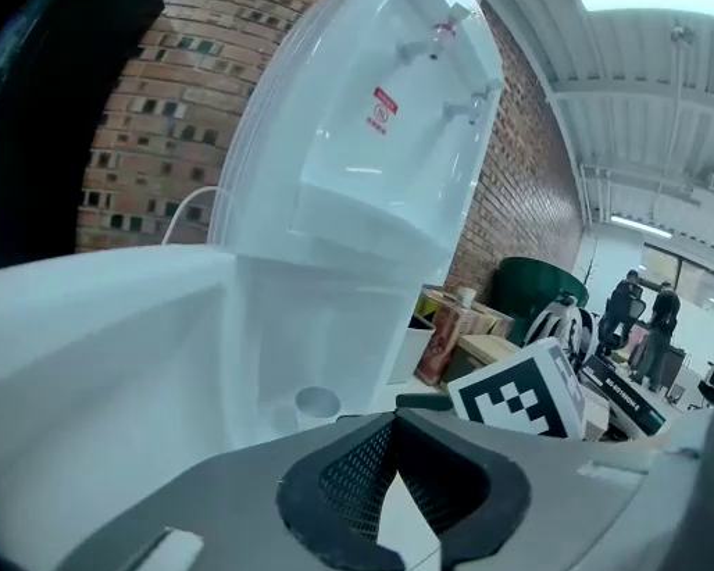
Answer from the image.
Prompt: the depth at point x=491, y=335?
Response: 0.733 m.

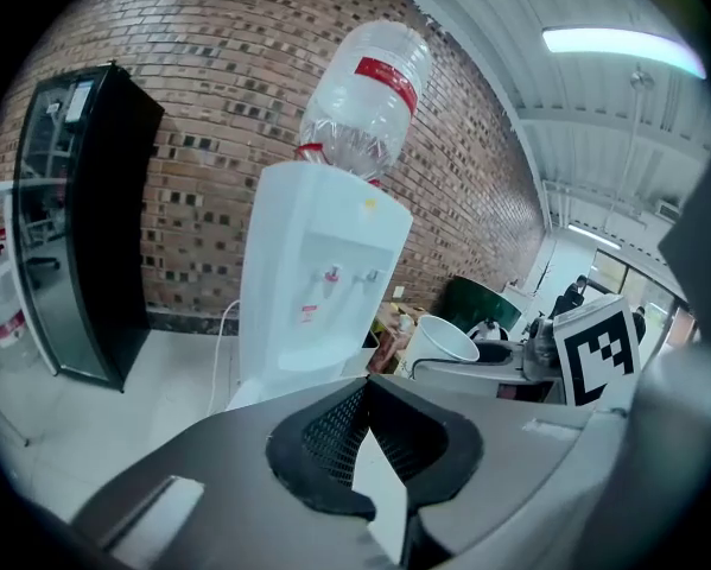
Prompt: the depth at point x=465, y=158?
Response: 1.008 m.

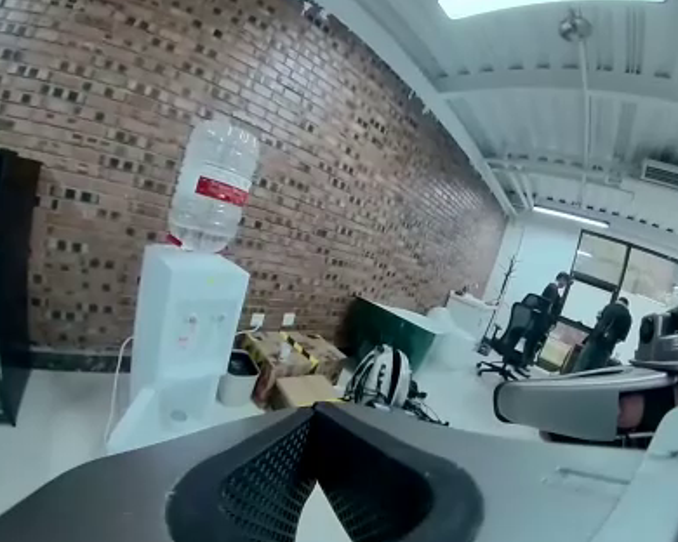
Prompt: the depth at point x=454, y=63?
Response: 1.873 m.

